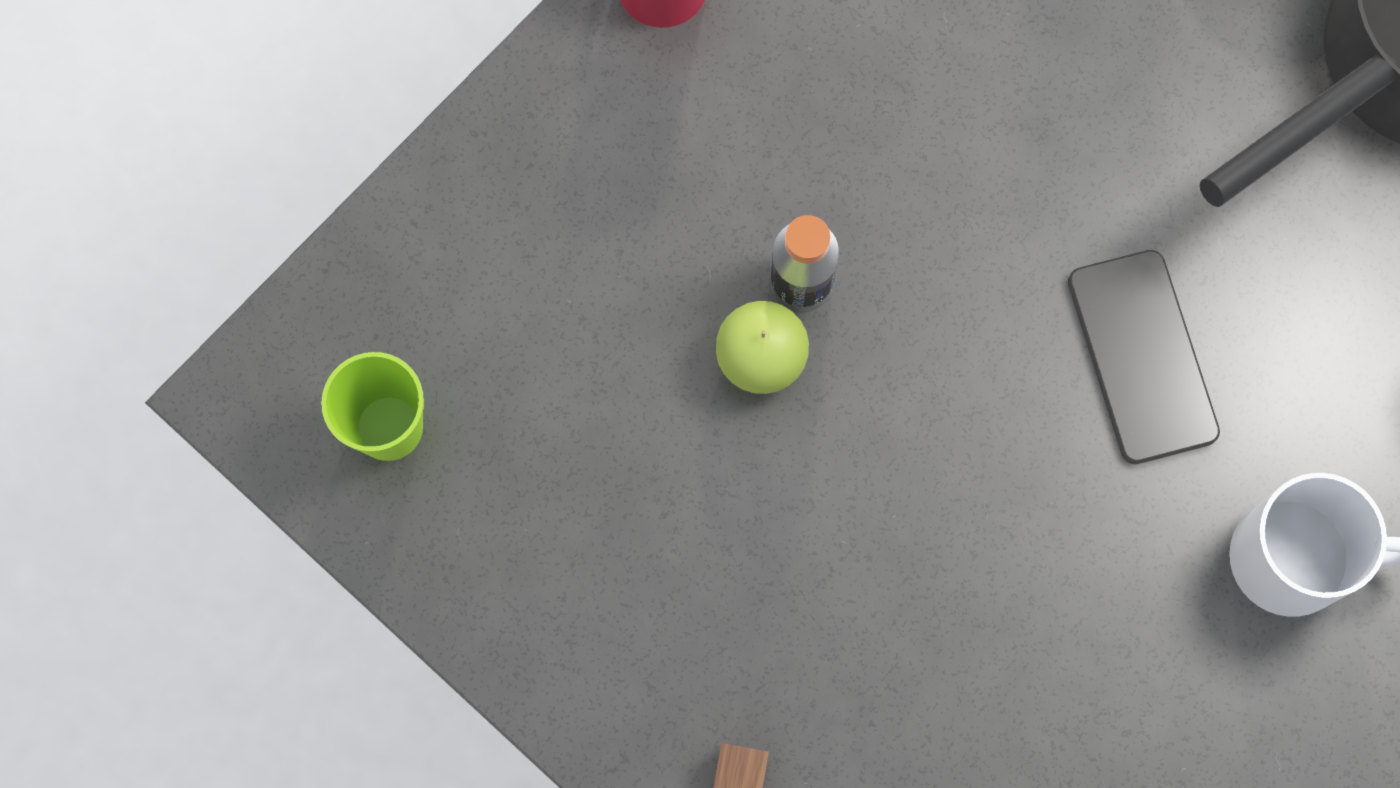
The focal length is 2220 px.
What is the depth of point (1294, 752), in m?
1.51
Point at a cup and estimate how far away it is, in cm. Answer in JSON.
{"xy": [375, 405], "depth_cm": 156.5}
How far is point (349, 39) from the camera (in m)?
2.47
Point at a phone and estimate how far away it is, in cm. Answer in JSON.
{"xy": [1143, 357], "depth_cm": 156.6}
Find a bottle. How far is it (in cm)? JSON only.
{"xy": [804, 264], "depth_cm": 149.7}
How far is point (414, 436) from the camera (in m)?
1.51
